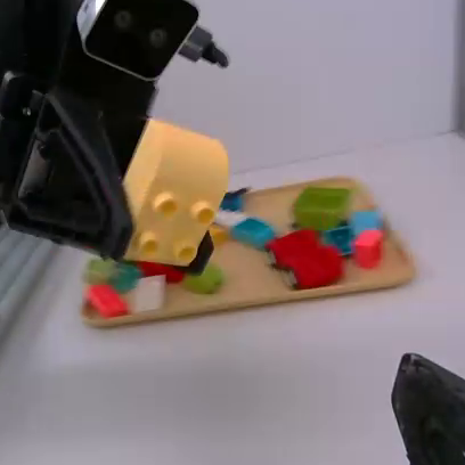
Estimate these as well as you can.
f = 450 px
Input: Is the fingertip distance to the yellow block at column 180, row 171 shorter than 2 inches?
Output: No.
